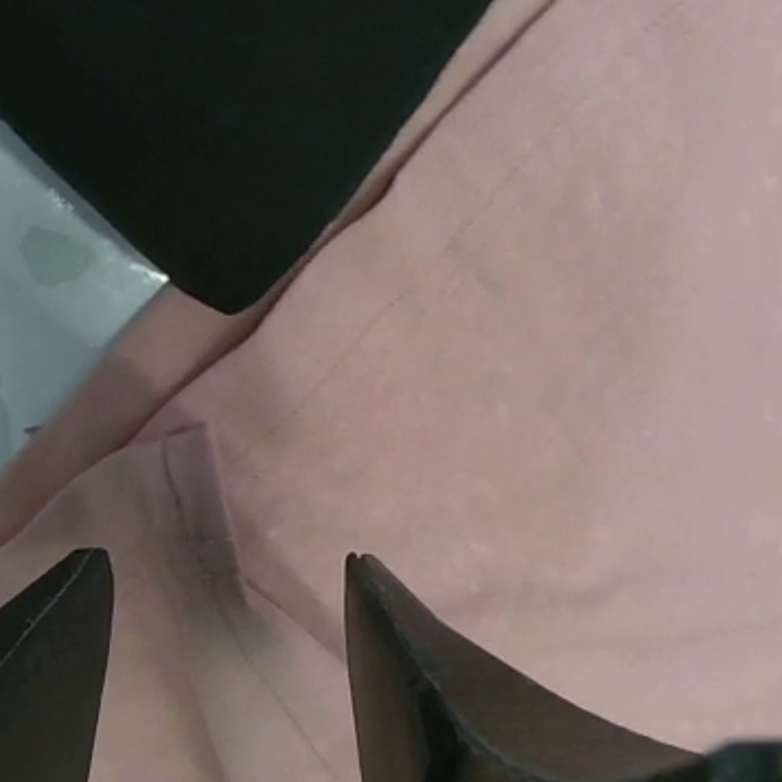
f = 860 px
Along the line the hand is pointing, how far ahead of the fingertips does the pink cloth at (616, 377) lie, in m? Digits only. 0.064
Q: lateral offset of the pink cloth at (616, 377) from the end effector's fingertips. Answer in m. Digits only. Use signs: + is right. 0.091
